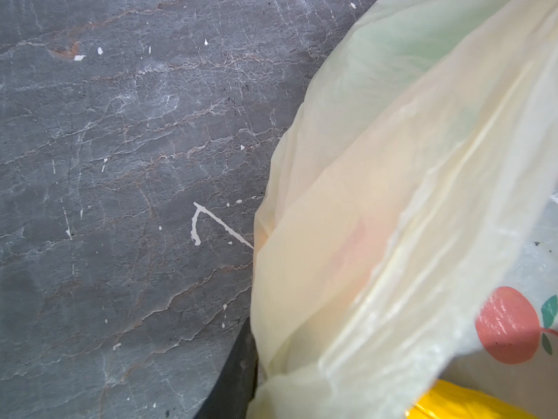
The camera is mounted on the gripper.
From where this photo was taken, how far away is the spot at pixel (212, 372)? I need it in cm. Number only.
14.0
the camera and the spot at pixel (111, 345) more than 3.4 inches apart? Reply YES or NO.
YES.
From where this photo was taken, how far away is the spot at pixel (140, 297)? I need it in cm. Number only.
14.3
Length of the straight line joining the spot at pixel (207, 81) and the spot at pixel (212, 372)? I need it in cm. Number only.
17.9
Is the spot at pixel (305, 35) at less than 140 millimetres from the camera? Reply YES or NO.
NO.
